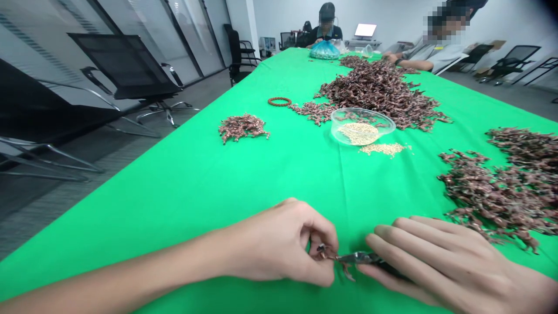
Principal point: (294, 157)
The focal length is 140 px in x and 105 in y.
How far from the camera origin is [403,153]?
31.7 cm

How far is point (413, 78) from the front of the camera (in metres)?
0.81

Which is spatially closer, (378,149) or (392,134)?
(378,149)

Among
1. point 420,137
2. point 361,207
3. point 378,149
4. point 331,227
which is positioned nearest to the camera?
point 331,227

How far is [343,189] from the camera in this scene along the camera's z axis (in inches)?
9.30

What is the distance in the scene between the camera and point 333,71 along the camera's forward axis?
87.5 centimetres

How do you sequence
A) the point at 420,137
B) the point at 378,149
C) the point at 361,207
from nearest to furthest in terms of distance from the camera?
1. the point at 361,207
2. the point at 378,149
3. the point at 420,137

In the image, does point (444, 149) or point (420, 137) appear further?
point (420, 137)

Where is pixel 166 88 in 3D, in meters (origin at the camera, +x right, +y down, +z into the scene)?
(-1.468, -1.048, 1.588)

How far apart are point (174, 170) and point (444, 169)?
0.53 m

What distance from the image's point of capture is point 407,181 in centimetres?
25.6

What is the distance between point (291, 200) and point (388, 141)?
33.0 cm

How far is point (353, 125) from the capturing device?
0.36 m

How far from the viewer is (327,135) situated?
13.94 inches

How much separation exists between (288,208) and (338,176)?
0.472 ft

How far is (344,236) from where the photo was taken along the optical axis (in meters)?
0.18

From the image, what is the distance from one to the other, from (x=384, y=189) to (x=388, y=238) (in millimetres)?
132

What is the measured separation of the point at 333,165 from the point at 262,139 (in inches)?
7.13

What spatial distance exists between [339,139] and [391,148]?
0.12 metres

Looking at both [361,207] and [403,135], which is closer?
[361,207]

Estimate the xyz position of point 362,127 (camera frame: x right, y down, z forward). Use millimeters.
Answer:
(175, -98, 351)

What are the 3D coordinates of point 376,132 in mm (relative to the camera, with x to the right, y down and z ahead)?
(199, -77, 333)

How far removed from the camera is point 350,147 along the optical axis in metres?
0.32
